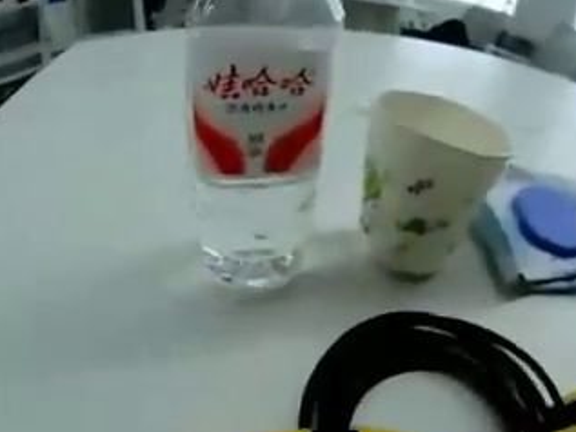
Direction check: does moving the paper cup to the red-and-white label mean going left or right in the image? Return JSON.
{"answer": "left"}
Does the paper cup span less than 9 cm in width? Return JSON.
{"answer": true}
